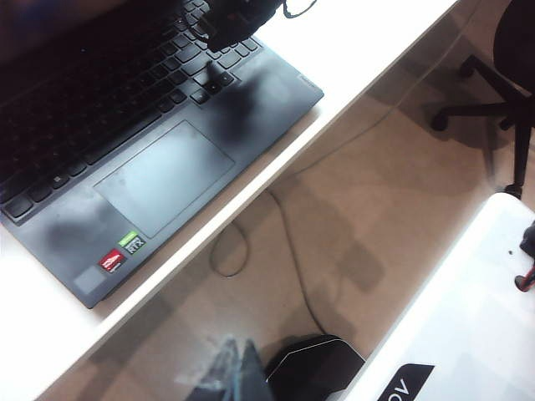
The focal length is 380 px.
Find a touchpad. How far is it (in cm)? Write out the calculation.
Position in the image: (159, 183)
Edges: (122, 213), (206, 139)
Size in pixels = sqrt((206 - 122)^2 + (213 - 139)^2) = 112 px
Actual size ≈ 11.7 cm
Depth = focal length * actual size / size in pixels = 380 * 11.7 / 112 = 39.7 cm
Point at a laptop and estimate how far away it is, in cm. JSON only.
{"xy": [129, 123], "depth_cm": 40.1}
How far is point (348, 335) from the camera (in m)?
1.119
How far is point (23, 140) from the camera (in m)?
0.367
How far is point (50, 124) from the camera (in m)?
0.380
